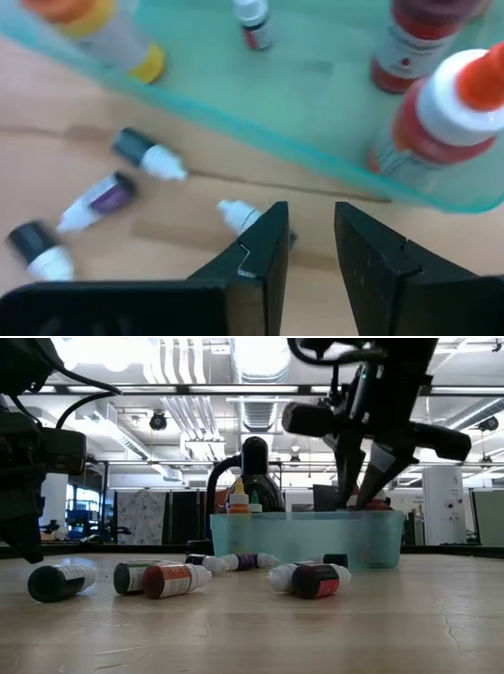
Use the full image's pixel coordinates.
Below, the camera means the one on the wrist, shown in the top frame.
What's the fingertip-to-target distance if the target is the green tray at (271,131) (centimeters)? 9.7 cm
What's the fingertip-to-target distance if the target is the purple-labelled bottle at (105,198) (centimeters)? 13.5 cm
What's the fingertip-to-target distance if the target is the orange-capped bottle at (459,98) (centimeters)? 6.0 cm
